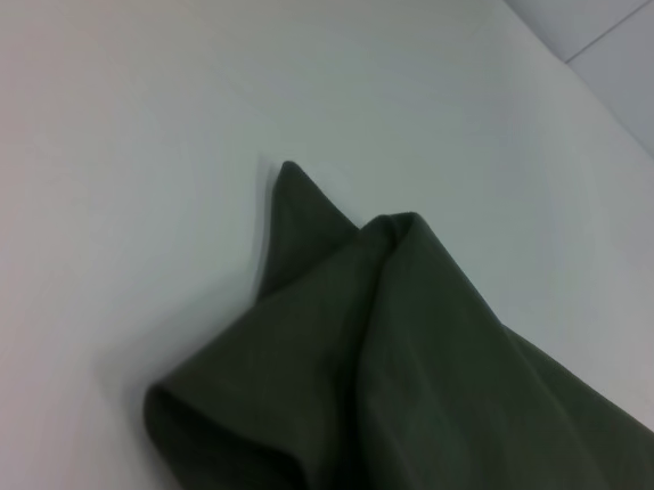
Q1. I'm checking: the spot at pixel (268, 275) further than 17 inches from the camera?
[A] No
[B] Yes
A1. A

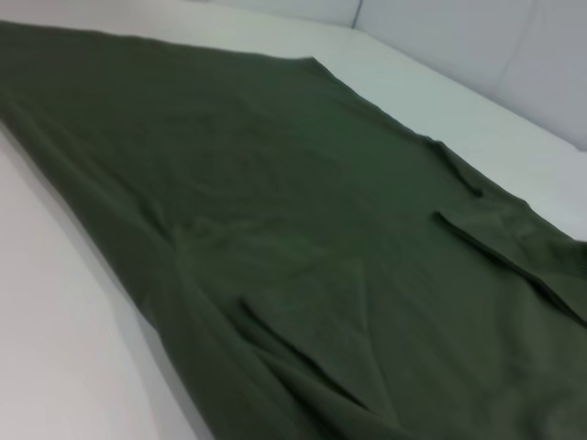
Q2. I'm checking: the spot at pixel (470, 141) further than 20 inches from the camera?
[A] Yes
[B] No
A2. A

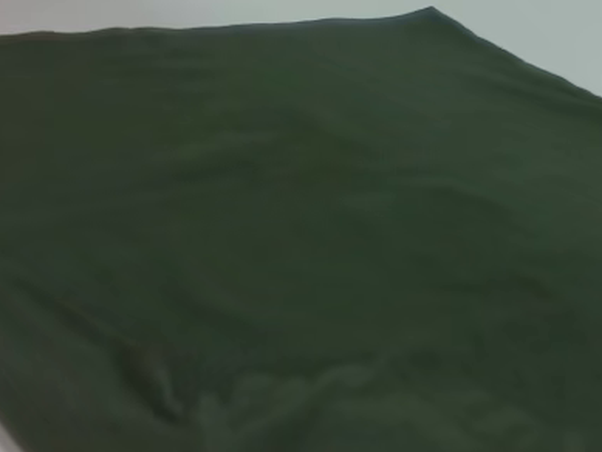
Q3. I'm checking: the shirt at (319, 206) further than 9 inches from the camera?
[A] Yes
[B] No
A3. A

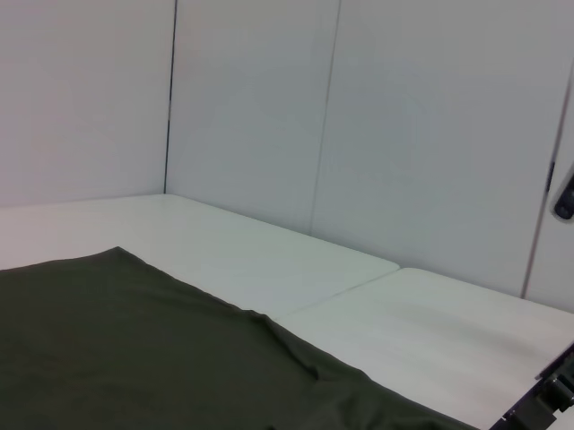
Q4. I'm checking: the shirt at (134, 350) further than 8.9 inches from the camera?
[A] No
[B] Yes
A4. B

